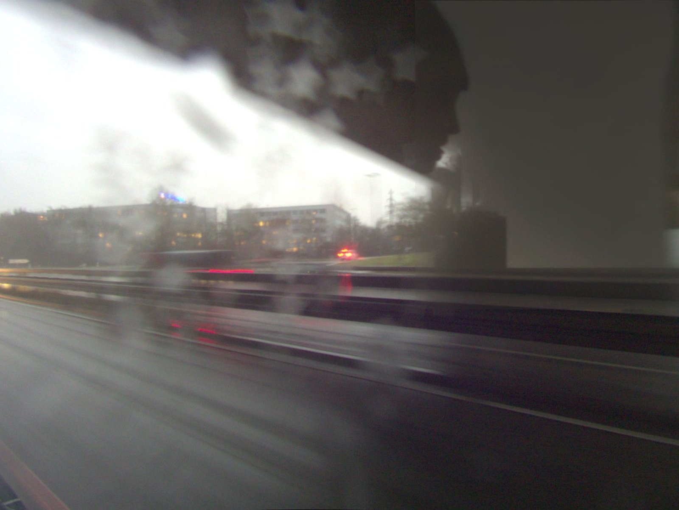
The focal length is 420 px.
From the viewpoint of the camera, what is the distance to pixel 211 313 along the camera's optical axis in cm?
1221

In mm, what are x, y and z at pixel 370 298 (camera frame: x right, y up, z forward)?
(506, -711, 7106)

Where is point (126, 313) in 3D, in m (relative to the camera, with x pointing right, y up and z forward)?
(-5.95, -1.59, 11.48)

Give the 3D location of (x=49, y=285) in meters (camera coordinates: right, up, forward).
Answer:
(-11.19, -1.14, 15.64)

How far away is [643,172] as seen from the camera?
16.1 m

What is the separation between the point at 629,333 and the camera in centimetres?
469

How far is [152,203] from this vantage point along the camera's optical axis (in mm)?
75393

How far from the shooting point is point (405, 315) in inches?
249

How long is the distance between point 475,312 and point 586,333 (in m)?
1.24

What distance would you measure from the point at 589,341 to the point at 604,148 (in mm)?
11725

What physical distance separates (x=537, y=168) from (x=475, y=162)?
213 inches

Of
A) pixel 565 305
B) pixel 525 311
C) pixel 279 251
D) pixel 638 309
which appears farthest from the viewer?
pixel 279 251

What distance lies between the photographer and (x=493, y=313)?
563 cm

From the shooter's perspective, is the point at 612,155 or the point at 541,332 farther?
the point at 612,155

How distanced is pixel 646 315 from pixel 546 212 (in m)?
30.6

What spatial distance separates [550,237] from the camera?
108 ft

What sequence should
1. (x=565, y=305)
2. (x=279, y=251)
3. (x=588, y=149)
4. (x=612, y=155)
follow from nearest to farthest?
(x=565, y=305)
(x=612, y=155)
(x=588, y=149)
(x=279, y=251)

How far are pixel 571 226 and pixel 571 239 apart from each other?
88 centimetres

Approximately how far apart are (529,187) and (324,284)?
2365 centimetres

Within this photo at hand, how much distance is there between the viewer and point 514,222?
34.5 m

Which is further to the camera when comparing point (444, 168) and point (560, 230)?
point (560, 230)

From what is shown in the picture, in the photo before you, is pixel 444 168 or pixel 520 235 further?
pixel 520 235

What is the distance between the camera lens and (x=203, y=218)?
248ft
